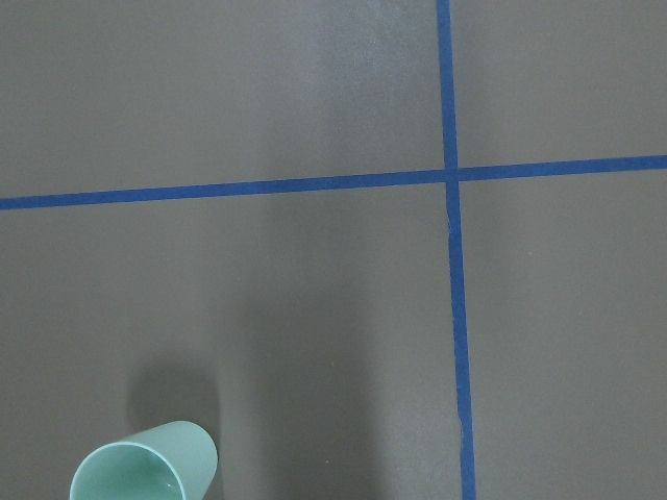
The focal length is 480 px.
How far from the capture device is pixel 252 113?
15.43 inches

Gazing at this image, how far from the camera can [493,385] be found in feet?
1.18

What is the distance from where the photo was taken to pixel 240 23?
39.8 cm

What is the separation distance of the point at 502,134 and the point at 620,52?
107 millimetres

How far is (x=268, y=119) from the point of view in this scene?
1.280 ft

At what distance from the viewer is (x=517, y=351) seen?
1.174 feet

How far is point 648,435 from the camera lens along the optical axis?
1.128 ft

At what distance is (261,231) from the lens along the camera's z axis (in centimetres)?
38.5

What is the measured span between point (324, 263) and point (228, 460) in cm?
17.2

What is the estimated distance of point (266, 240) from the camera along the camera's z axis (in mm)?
384

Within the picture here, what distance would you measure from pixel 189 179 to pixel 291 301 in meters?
0.13

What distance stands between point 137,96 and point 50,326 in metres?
0.21

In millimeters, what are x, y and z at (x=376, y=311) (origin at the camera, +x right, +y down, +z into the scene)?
(33, 49, 371)

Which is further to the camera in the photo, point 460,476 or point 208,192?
point 208,192

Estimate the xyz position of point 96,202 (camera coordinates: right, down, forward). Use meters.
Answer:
(-0.199, -0.038, 0.403)

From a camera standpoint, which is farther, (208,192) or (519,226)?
(208,192)

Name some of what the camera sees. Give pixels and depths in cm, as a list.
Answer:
- green cup (144, 465): 37.2 cm
